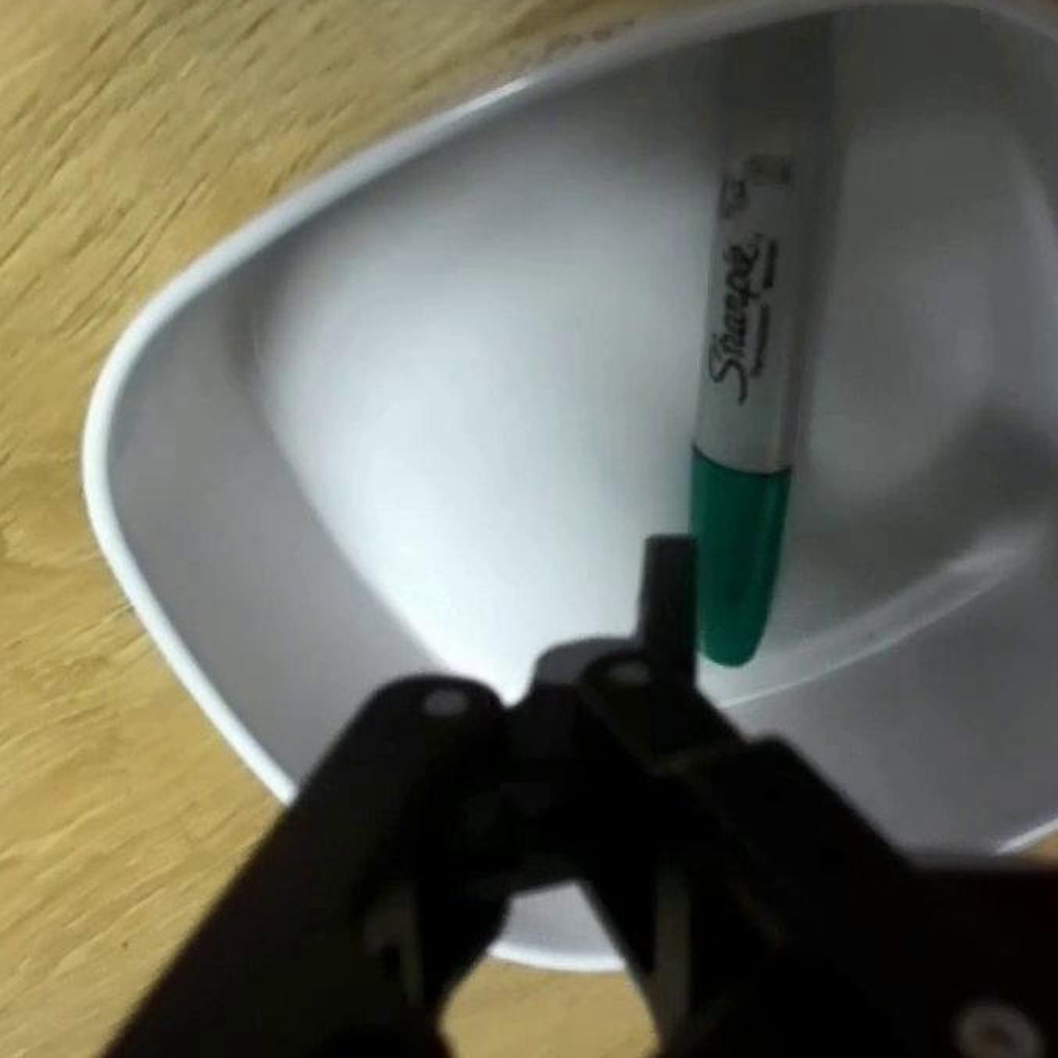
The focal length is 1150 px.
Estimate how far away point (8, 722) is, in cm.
26.9
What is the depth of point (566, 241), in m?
0.223
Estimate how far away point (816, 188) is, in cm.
22.0
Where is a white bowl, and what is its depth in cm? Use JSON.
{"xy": [394, 403], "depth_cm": 23.9}
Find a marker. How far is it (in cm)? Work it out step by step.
Pixel: (769, 208)
Endpoints: (706, 336), (804, 343)
Size in pixels = √((804 - 706)² + (343 - 336)²) = 98 px
Actual size ≈ 2.0 cm
Distance = focal length · actual size / size in pixels = 1150 · 2.0 / 98 = 23.5 cm
